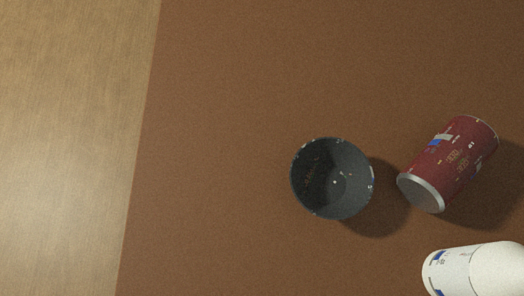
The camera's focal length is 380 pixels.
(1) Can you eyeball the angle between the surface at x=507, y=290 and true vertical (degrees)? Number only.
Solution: 30
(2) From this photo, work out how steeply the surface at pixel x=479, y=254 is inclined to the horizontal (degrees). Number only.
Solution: 89
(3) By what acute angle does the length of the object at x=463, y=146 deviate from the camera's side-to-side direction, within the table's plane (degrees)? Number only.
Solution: 44
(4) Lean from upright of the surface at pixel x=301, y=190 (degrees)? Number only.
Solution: 35
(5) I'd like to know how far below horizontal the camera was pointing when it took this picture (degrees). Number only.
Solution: 71
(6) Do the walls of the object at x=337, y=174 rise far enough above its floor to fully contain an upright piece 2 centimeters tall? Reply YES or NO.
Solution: YES
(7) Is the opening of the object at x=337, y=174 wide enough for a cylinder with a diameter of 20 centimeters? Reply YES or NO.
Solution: NO
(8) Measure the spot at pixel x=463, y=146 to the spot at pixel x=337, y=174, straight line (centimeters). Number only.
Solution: 15
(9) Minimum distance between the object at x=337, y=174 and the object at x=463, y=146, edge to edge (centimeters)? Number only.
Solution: 3
